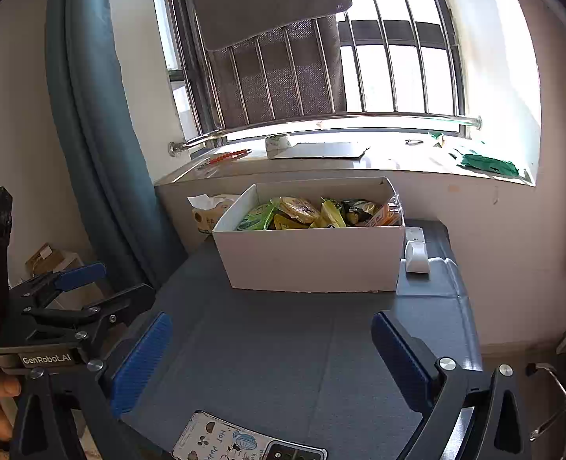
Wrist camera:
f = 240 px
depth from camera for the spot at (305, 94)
86.9 cm.

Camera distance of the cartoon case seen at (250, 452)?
16.9 cm.

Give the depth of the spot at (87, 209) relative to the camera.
Roughly 67.5 cm.

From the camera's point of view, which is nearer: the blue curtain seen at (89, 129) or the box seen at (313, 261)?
The box, I think.

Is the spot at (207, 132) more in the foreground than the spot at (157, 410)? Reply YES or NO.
NO.

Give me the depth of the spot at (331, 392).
The camera is 23.3 cm from the spot at (331, 392).

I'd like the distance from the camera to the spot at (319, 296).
Approximately 37.5 cm.

